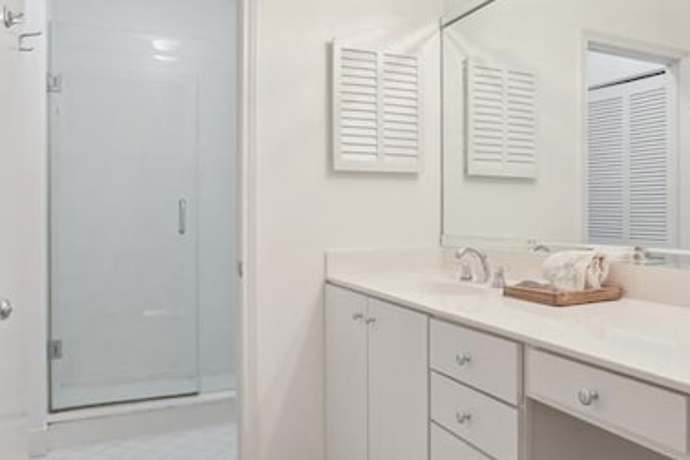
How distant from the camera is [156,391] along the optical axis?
3.17m

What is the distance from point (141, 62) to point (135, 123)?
33 centimetres

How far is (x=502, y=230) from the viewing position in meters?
2.11

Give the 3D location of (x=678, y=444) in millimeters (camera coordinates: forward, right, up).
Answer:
(830, 502, -323)

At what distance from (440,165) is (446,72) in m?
0.39

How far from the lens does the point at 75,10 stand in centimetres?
310

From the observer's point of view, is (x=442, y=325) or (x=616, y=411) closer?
(x=616, y=411)

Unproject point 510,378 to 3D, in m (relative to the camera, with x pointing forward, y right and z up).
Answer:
(1.17, 0.35, -0.31)

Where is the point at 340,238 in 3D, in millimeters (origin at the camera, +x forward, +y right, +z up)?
(2261, -13, -33)

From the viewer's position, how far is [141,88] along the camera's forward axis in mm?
3203

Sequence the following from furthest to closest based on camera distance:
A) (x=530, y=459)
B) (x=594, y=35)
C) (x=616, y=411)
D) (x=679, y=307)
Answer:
1. (x=594, y=35)
2. (x=679, y=307)
3. (x=530, y=459)
4. (x=616, y=411)

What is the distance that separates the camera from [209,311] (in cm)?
339

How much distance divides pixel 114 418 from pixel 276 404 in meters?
1.12

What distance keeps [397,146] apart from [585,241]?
2.86 ft

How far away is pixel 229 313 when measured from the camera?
11.2 ft

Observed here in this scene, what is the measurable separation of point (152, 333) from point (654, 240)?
8.60 feet

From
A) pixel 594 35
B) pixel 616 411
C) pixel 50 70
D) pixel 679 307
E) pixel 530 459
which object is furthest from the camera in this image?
pixel 50 70

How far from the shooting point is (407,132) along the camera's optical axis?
7.70ft

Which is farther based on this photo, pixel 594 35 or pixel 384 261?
pixel 384 261

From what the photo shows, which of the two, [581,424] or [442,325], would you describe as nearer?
[581,424]

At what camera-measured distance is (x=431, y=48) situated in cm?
242

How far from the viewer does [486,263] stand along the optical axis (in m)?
2.06

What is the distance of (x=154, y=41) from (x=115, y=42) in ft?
0.64
